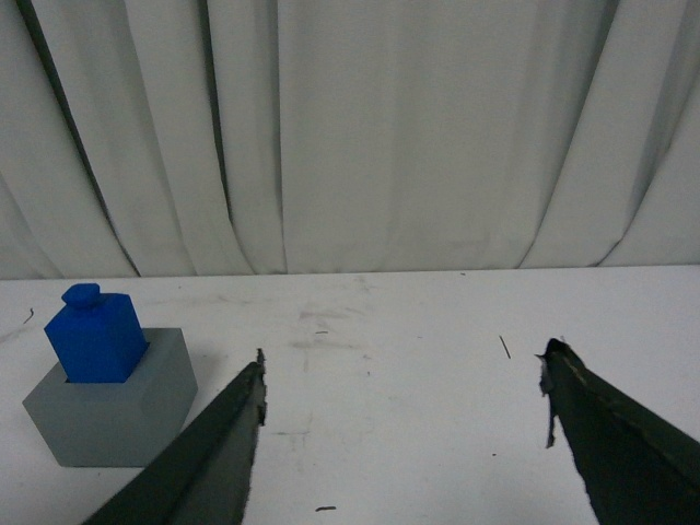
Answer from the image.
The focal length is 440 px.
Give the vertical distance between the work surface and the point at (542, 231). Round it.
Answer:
Its height is 7 cm.
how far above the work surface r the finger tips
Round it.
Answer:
The drop is 26 cm.
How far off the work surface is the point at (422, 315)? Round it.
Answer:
Its height is 0 cm.
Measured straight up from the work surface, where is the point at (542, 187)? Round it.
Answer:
Its height is 14 cm.
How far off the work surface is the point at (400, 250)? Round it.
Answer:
It's 4 cm up.
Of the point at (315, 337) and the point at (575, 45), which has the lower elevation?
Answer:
It's the point at (315, 337).
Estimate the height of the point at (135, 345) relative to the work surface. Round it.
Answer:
Its height is 10 cm.
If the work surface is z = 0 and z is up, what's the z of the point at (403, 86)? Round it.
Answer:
It's 26 cm up.
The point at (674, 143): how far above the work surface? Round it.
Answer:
Its height is 19 cm.
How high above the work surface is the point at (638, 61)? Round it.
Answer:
Its height is 28 cm.
